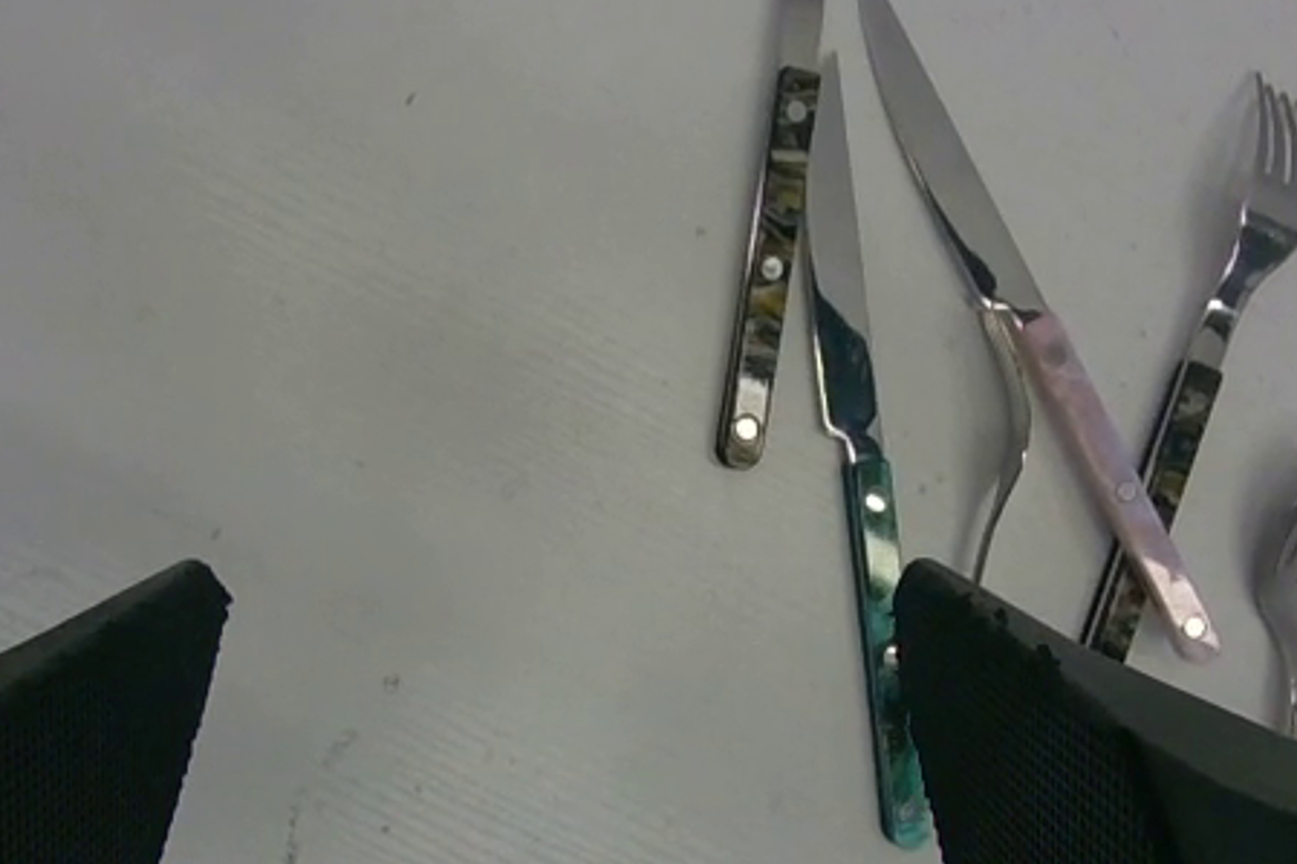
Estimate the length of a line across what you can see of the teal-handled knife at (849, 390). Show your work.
Actual size ~ 21.4 cm
Edge pixels: (814, 125), (910, 844)
Size in the image = sqrt((910 - 814)**2 + (844 - 125)**2) = 725 px
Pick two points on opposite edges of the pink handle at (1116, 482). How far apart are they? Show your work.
Actual size ~ 11.5 cm
Edge pixels: (1032, 317), (1206, 657)
Size in the image = sqrt((1206 - 1032)**2 + (657 - 317)**2) = 382 px
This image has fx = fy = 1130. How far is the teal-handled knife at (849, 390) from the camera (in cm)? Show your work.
Distance = focal length * actual size / size in the image = 1130 * 21.4 / 725 = 33.4 cm
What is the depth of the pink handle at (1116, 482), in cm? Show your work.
Distance = focal length * actual size / size in the image = 1130 * 11.5 / 382 = 34.0 cm
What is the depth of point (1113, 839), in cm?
8.5
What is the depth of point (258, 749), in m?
0.301
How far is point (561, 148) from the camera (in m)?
0.318
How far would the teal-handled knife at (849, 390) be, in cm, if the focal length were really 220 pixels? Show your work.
Distance = focal length * actual size / size in the image = 220 * 21.4 / 725 = 6.5 cm
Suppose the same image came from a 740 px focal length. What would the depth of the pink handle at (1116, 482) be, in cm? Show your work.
Distance = focal length * actual size / size in the image = 740 * 11.5 / 382 = 22.3 cm
